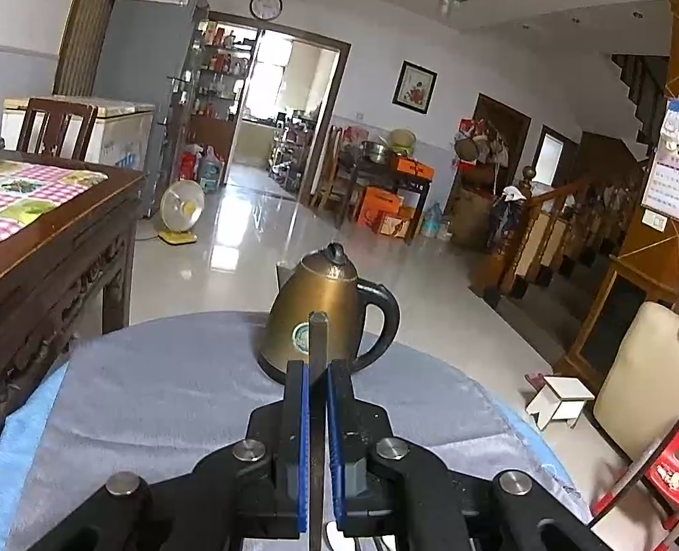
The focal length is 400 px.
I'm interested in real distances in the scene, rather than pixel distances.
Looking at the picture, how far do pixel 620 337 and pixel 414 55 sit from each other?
395.7 centimetres

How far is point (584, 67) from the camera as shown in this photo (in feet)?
13.88

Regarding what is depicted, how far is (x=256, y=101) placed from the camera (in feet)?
15.01

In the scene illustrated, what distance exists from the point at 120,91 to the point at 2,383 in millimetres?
2724

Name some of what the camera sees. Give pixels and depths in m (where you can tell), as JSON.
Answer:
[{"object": "grey cloth", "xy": [154, 408], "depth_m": 0.488}, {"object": "brass electric kettle", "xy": [340, 299], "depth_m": 0.614}, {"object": "white plastic spoon", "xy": [344, 539]}, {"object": "dark chopstick", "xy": [315, 474]}]

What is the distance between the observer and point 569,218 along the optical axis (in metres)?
3.23

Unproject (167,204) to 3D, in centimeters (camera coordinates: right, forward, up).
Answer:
(-112.0, 244.3, 46.6)

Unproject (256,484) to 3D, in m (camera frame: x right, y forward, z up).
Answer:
(-0.016, 0.072, -0.042)

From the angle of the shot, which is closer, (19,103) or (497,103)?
(19,103)

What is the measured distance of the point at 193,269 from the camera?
90.48 inches

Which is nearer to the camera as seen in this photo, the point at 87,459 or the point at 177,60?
the point at 87,459

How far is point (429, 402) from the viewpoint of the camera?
704mm

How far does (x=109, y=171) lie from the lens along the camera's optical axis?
795 mm

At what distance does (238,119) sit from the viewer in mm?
4354

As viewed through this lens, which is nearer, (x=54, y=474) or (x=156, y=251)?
(x=54, y=474)

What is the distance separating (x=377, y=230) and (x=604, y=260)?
96.70 inches

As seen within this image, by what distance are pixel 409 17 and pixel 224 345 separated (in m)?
4.86

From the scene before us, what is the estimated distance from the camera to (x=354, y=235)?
13.116 ft
